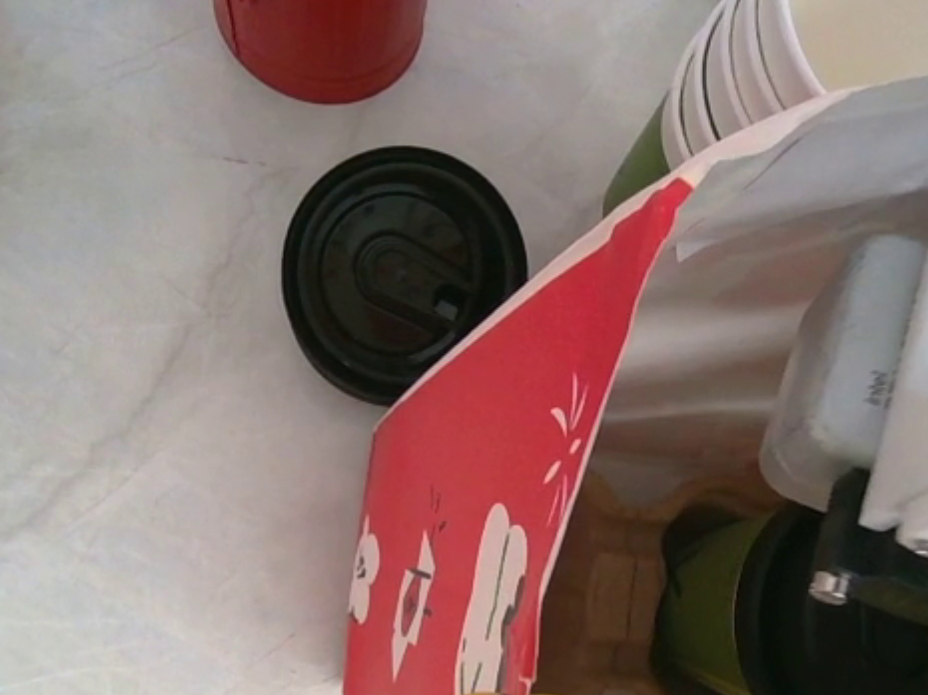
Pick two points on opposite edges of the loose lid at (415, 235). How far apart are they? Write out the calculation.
Actual size ≈ 8.9 cm
Edge pixels: (298, 341), (481, 177)
Size in the image = √((481 - 298)² + (341 - 177)²) = 246 px
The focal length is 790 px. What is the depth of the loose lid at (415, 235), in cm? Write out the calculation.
Depth = focal length × actual size / size in the image = 790 × 8.9 / 246 = 28.6 cm
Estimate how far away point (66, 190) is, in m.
0.32
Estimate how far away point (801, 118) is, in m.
0.10
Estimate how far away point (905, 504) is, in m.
0.11
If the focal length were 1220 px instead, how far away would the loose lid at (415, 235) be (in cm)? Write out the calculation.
Depth = focal length × actual size / size in the image = 1220 × 8.9 / 246 = 44.1 cm
